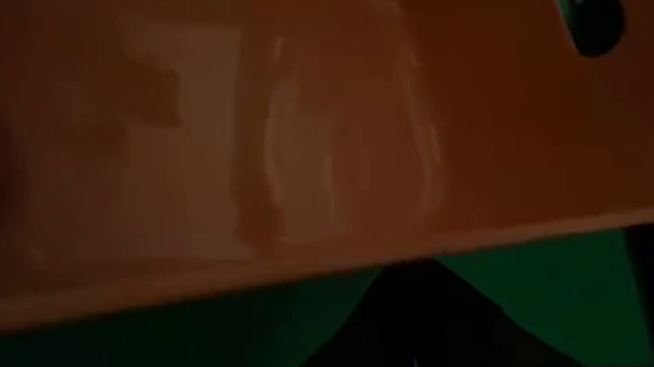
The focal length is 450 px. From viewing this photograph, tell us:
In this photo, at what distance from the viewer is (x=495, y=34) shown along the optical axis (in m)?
0.202

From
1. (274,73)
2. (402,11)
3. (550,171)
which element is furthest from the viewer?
(402,11)

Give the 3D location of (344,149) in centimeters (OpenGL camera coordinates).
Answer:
(0.9, 1.5, -20.4)

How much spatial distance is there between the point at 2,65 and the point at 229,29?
0.272 ft

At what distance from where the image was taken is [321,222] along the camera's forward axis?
0.611 ft

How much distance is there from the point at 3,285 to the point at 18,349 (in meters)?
0.020

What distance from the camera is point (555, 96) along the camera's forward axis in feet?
0.572

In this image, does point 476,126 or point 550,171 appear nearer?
point 550,171

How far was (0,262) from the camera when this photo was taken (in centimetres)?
14.4

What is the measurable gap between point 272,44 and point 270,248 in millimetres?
94

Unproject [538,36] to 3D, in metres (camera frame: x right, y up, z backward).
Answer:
(0.090, 0.063, -0.183)

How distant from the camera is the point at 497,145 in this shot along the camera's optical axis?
0.197 meters

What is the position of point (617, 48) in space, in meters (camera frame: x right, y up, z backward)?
(0.104, 0.048, -0.151)

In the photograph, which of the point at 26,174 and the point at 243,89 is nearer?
the point at 26,174

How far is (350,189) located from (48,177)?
4.39 inches

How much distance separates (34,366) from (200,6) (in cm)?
14.8

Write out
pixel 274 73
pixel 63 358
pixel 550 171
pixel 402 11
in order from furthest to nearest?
pixel 402 11, pixel 274 73, pixel 550 171, pixel 63 358

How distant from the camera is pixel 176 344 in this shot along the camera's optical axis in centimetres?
15.7

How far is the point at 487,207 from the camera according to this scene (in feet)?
0.623

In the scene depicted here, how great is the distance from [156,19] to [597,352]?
0.898ft

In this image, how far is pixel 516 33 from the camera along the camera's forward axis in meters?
0.193

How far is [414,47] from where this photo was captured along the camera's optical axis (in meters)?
0.233

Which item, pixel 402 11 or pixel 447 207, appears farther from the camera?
pixel 402 11
